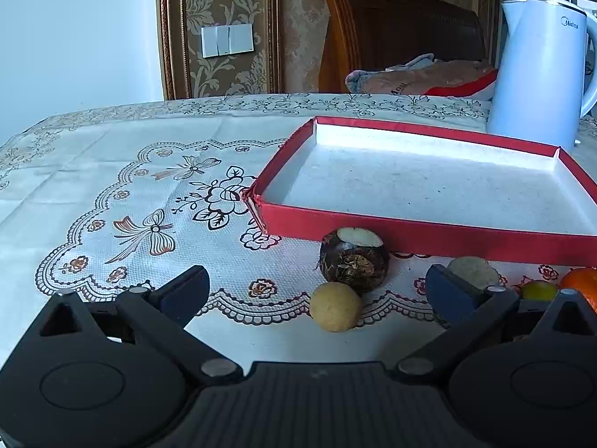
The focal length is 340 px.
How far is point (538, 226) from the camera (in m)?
0.254
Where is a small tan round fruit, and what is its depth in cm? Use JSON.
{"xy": [335, 305], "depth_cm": 16.8}
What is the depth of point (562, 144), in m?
0.393
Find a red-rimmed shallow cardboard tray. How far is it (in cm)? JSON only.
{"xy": [437, 191], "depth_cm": 30.9}
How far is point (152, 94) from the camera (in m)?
0.821
